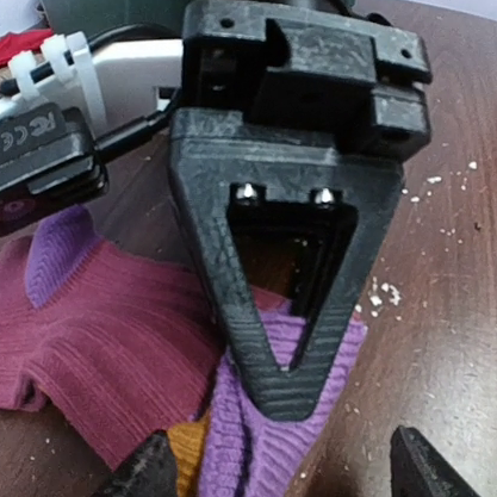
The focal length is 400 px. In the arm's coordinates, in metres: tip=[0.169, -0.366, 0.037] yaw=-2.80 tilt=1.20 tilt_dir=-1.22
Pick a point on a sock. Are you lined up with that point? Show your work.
Sock: at (256, 453)
Where the gripper would land, going straight down: (283, 457)
Gap right in the image ~ -0.007 m
Gap up in the image ~ 0.000 m
Image right, in the arm's axes = (cos(yaw), sin(yaw)) = (cos(-2.80), sin(-2.80)) = (-0.942, -0.335)
Image up, in the arm's axes = (-sin(yaw), cos(yaw)) = (0.335, -0.942)
Move = gap right * image right + gap up * image up = -0.007 * (-0.942, -0.335) + 0.000 * (0.335, -0.942) = (0.007, 0.002) m
New position = tip + move = (0.169, -0.366) + (0.007, 0.002) = (0.176, -0.364) m
Length of the move = sqrt(0.007**2 + 0.002**2) = 0.007 m
Lined up (within 0.02 m)? 0.007 < 0.02, so yes
